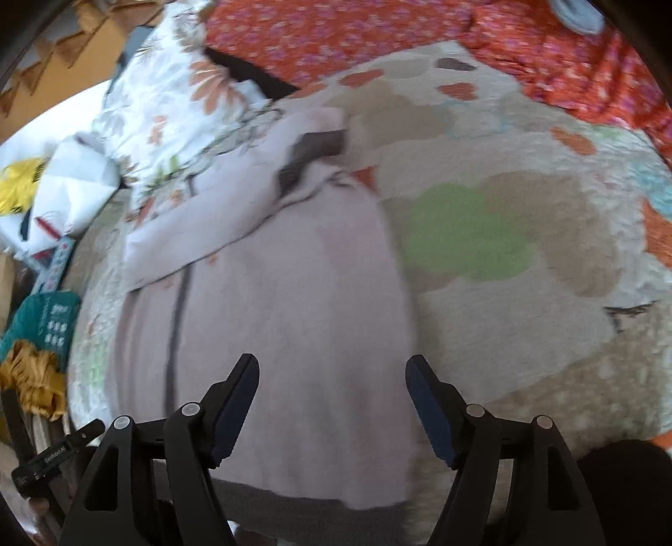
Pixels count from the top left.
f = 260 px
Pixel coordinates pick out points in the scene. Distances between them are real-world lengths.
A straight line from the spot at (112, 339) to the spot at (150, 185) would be 39.9 centimeters long.
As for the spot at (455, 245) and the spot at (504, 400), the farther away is the spot at (455, 245).
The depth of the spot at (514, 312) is 12.3 centimeters.
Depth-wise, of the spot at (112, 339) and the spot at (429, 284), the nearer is the spot at (429, 284).
